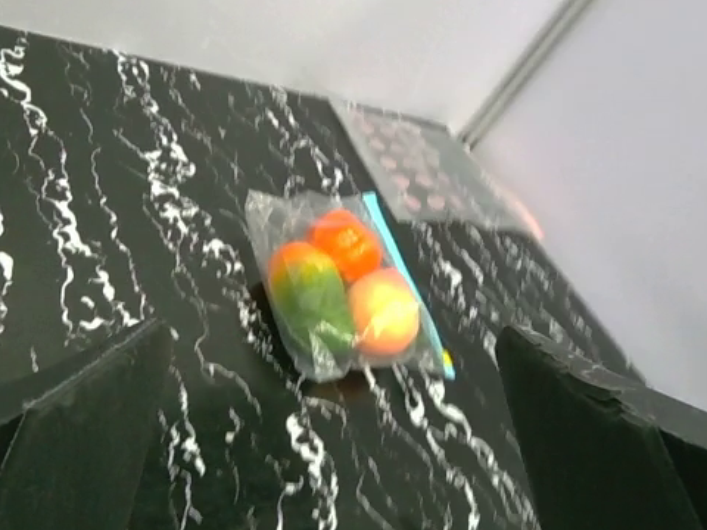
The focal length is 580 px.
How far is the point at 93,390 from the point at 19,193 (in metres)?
0.442

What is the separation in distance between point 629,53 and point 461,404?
634mm

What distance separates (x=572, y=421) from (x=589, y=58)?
0.958 m

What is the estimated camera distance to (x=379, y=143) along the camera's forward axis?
85.8 centimetres

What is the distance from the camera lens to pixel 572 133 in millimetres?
949

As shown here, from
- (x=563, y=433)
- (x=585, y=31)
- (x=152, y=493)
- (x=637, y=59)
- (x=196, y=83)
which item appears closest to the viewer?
(x=563, y=433)

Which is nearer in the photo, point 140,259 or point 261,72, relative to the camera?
point 140,259

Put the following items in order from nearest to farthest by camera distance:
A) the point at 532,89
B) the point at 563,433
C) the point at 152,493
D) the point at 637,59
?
the point at 563,433 → the point at 152,493 → the point at 637,59 → the point at 532,89

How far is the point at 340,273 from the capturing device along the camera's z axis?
0.529m

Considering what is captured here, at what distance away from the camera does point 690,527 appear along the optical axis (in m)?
0.072

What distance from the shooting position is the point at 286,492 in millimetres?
415

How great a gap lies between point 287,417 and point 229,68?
516 mm

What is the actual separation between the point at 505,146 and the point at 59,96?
748 millimetres

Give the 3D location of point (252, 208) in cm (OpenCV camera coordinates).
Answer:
(-10.1, -5.7, 57.3)

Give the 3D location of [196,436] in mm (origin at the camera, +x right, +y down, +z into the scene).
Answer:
(-112, 122, 407)

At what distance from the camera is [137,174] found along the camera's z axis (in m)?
0.557

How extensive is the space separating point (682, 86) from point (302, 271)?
65.9 cm

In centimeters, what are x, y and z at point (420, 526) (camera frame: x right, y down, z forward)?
(5.3, 20.6, 45.4)

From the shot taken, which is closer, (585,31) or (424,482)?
(424,482)

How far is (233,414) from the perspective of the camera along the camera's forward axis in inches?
17.12

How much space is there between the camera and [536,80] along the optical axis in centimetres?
99.9

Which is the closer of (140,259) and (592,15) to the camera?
(140,259)

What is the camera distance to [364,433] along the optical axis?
487 millimetres
